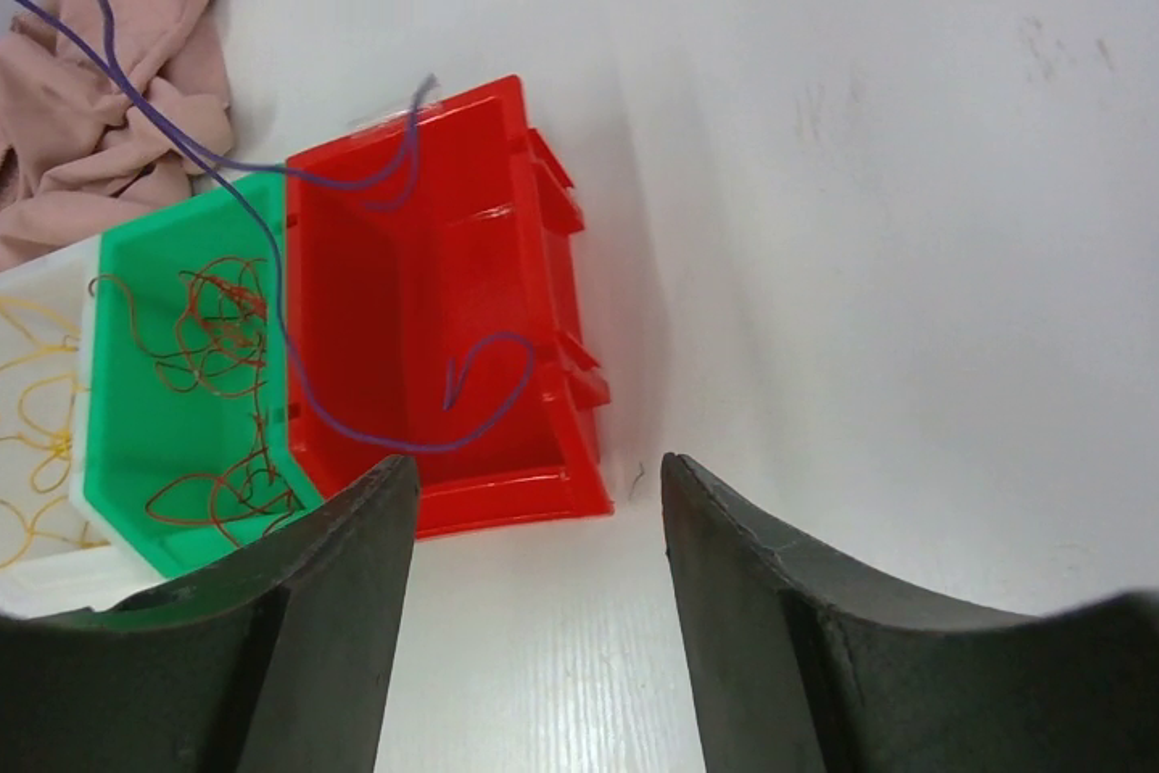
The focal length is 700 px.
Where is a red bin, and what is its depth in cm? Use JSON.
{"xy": [424, 274], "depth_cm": 37.4}
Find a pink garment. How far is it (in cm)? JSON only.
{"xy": [21, 160], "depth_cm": 44.9}
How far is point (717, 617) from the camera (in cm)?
10.2
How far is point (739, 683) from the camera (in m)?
0.09
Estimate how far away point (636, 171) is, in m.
0.34
